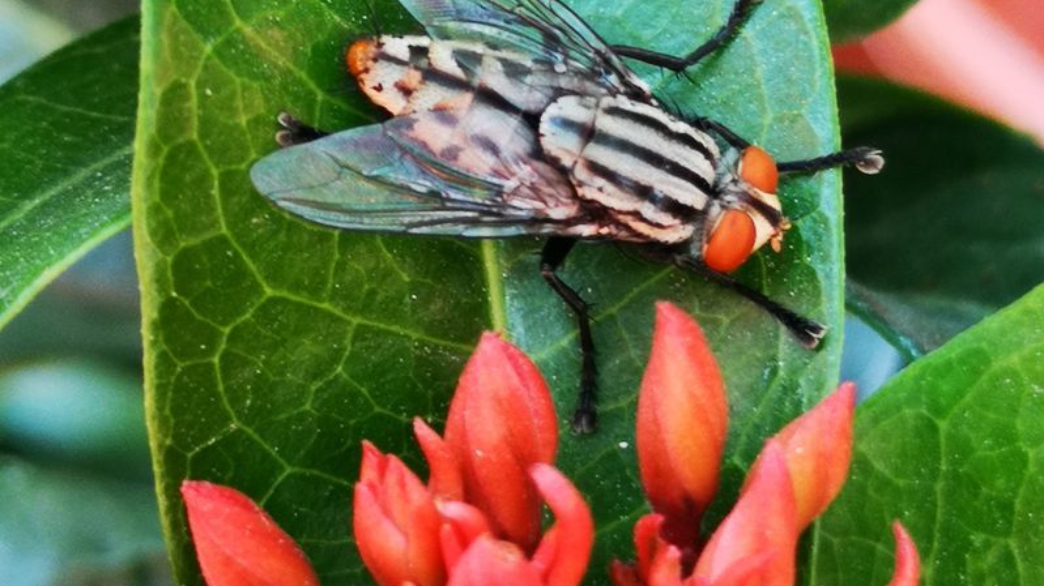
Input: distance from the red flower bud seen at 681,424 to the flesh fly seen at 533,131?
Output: roughly 1.7 cm
